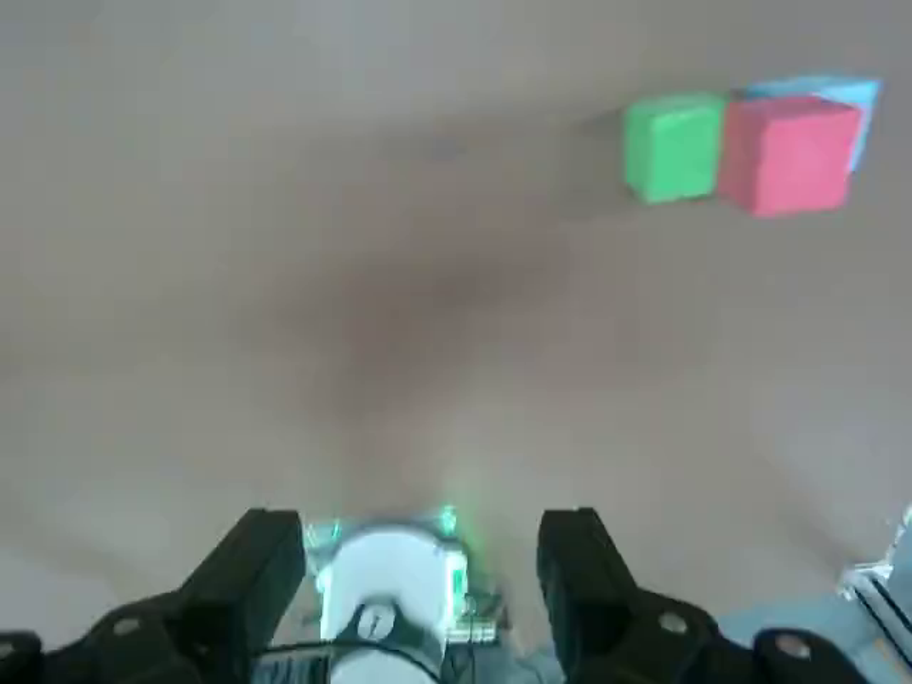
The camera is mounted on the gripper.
From this photo, how wide is the green cube at (x=673, y=146) (millimetres)? No need to be exact.
72 millimeters
How far does the green cube at (x=673, y=146) lie from the point of view of this shot (millimetres)? No need to be exact.
389 millimeters
